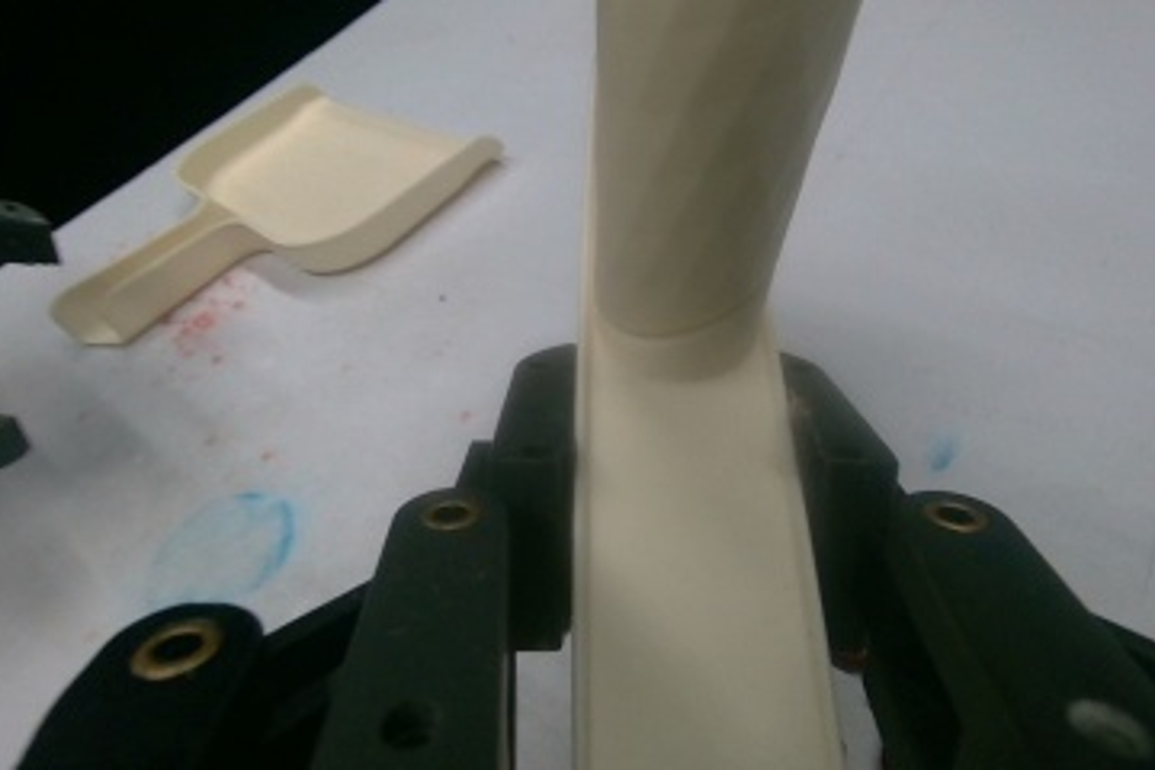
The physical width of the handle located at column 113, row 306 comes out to 2.8 cm.
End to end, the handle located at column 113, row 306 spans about 8.6 cm.
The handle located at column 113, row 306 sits 29.2 cm from the camera.
